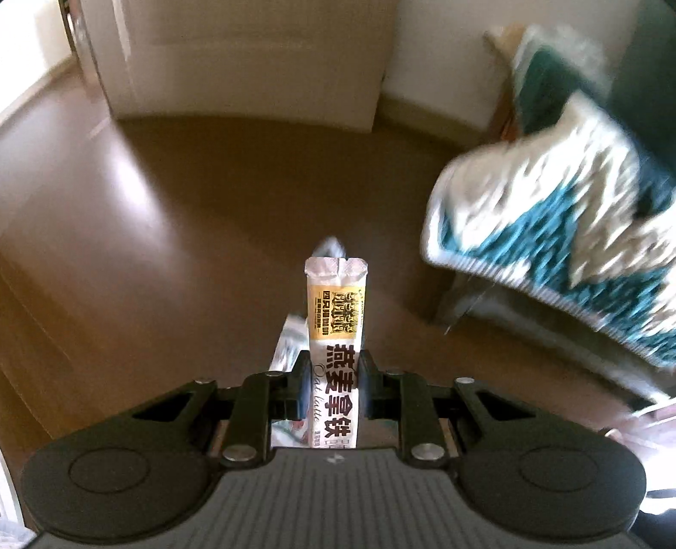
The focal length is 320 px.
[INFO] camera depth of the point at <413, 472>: 0.054 m
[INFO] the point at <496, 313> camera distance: 0.418 m
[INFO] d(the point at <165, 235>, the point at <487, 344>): 0.608 m
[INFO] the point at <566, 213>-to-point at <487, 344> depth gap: 0.266 m
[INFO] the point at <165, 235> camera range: 0.543 m
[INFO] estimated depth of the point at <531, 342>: 0.493 m
